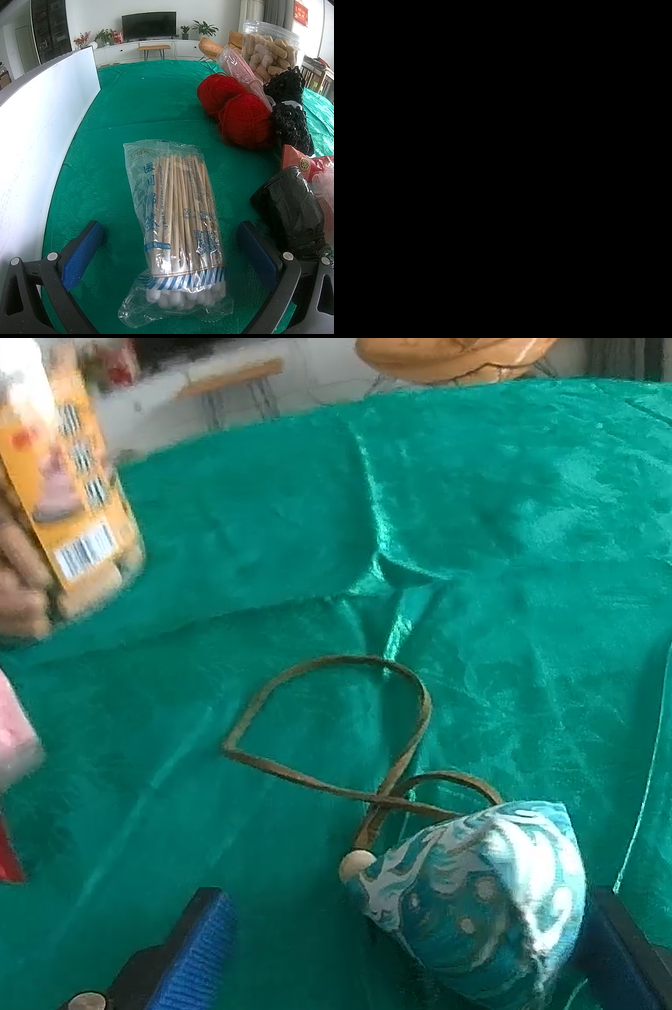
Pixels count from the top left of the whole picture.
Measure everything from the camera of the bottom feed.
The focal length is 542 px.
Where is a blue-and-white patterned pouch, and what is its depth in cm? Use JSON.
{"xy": [477, 909], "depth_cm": 9.1}
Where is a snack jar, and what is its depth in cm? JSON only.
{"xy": [30, 496], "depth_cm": 19.2}
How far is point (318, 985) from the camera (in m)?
0.12
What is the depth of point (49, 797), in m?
0.17
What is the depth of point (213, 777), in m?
0.16
